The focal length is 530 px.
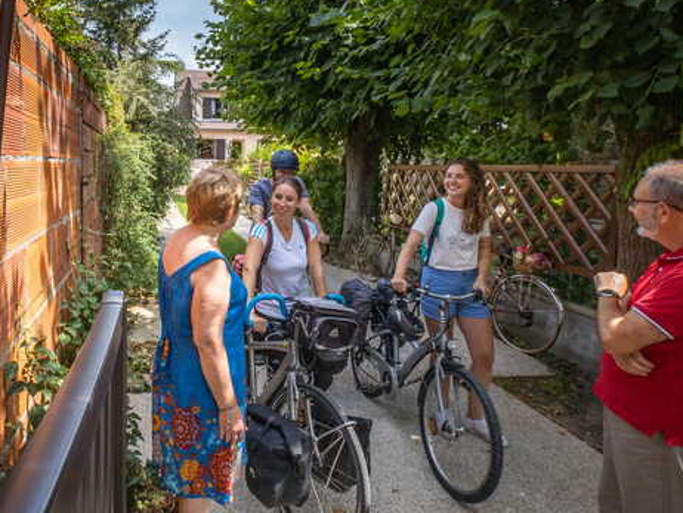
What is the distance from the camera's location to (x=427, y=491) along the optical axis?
3.47 metres

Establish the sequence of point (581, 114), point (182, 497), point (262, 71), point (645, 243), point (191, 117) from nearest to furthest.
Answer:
1. point (182, 497)
2. point (581, 114)
3. point (645, 243)
4. point (262, 71)
5. point (191, 117)

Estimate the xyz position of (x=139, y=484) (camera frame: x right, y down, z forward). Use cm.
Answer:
(-105, 117, 273)

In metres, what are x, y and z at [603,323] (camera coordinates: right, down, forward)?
(1.04, 0.25, 2.32)

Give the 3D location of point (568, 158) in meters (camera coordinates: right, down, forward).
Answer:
(3.62, -1.62, 8.99)

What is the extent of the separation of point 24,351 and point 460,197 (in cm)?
289

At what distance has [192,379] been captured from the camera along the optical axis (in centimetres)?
221

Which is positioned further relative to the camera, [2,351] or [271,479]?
[271,479]

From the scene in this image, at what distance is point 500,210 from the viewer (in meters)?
7.77

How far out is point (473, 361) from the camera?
394 centimetres

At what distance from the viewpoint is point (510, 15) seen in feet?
10.7

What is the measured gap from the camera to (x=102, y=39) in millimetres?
22461

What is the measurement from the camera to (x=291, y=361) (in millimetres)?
2849

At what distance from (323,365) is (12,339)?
155 centimetres

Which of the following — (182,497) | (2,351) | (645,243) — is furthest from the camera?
(645,243)

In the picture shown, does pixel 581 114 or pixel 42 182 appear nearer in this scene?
pixel 42 182

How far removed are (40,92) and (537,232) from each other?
5.97 meters

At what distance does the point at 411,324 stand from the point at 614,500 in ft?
5.80

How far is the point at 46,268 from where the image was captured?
281cm

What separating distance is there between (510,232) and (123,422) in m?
6.46

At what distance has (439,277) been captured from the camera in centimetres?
393

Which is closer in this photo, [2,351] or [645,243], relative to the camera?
[2,351]

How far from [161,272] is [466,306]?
7.68 ft
